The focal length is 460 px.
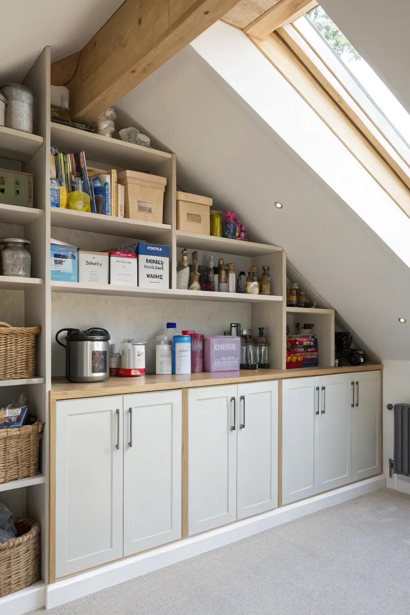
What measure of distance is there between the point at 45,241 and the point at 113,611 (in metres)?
1.73

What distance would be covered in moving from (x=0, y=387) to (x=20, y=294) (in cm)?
51

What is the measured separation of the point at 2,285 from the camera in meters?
2.39

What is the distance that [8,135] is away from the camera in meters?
2.26

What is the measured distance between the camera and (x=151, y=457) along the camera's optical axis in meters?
2.45

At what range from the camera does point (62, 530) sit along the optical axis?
2.16 meters

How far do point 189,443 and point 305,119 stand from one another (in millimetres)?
1863

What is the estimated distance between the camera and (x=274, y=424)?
302cm

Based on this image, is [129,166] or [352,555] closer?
[352,555]

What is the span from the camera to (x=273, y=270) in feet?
11.1

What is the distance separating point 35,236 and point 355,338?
262 cm

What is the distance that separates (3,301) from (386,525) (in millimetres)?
2715

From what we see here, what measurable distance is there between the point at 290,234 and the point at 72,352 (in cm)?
160

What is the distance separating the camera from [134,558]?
236cm

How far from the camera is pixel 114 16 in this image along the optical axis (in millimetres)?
2262

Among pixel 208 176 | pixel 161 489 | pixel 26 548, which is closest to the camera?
pixel 26 548

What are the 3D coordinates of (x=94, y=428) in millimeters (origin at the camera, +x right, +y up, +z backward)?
(-540, -591, -2266)

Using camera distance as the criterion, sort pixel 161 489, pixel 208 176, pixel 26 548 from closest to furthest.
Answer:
pixel 26 548 → pixel 161 489 → pixel 208 176

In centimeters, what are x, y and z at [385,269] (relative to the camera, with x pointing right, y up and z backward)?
(112, 24, -286)

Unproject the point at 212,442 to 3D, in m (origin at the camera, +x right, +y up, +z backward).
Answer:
(0.04, -0.79, -2.70)

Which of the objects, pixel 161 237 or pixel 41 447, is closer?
pixel 41 447

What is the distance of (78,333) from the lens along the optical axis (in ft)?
8.20

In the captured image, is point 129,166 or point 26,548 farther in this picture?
point 129,166
